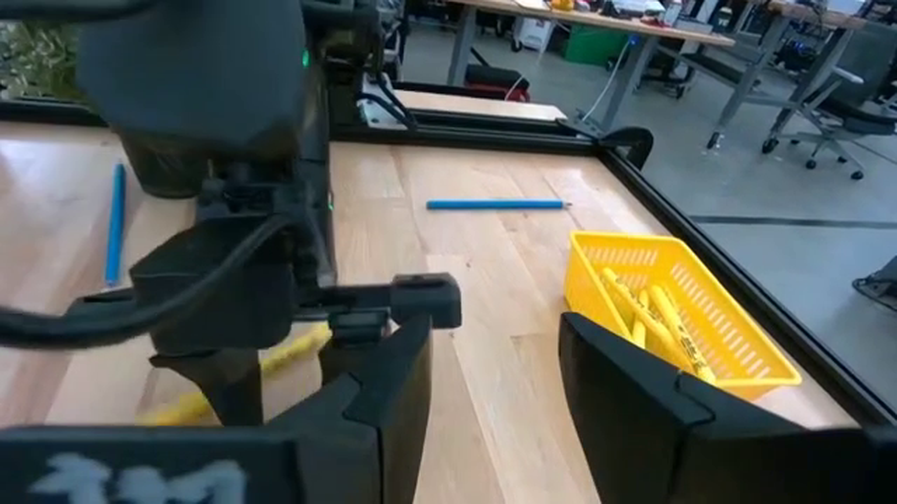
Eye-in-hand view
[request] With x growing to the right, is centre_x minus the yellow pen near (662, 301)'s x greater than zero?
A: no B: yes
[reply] A
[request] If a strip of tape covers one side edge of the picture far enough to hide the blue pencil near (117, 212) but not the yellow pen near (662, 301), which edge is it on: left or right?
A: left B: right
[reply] A
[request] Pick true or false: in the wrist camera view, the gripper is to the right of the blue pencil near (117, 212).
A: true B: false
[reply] A
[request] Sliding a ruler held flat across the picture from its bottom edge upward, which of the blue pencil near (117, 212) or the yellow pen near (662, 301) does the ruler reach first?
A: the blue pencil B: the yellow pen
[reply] B
